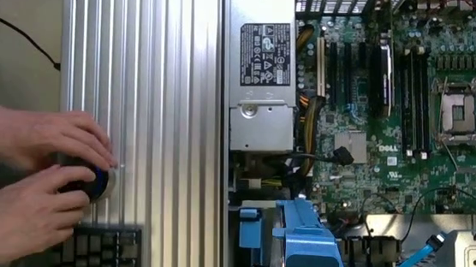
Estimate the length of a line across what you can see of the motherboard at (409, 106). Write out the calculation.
Real size ~ 27.4 cm
Edges: (404, 14), (416, 202)
Size in the image = sqrt((416 - 404)**2 + (202 - 14)**2) = 188 px
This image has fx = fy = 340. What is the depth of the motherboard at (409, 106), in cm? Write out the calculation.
Depth = focal length * real size / size in the image = 340 * 27.4 / 188 = 49.6 cm
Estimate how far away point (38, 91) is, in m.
0.577
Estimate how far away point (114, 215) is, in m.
0.506
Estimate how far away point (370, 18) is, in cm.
48.8
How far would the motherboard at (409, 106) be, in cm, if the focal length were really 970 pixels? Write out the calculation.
Depth = focal length * real size / size in the image = 970 * 27.4 / 188 = 141.4 cm
